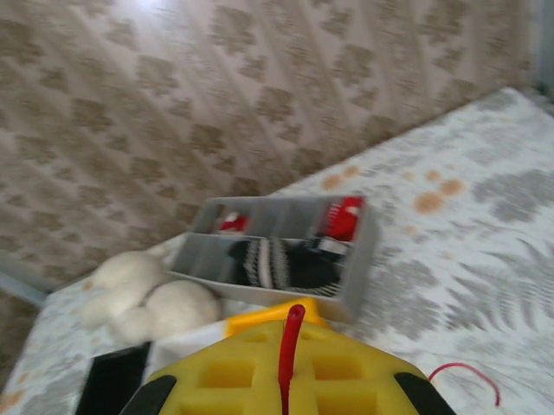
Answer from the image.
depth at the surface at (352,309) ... 41.5cm.
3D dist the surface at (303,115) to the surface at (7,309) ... 84.4cm.
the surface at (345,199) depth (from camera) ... 47.3cm.
